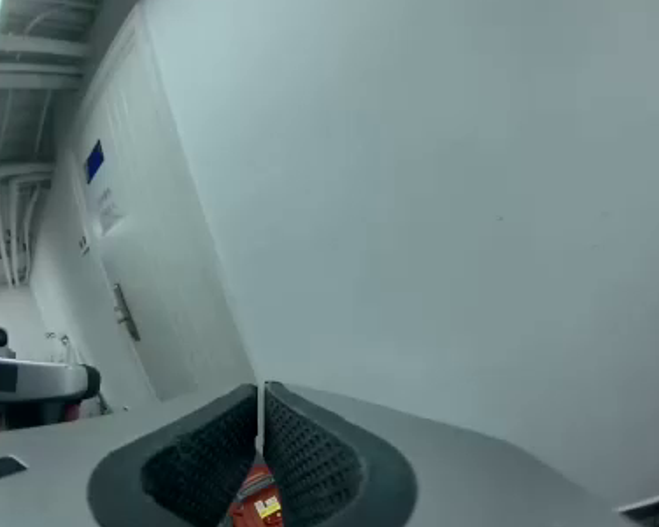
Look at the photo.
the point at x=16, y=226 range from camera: 1.84 m
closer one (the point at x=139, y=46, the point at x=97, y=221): the point at x=139, y=46
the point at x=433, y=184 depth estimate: 0.49 m
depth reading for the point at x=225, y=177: 0.68 m
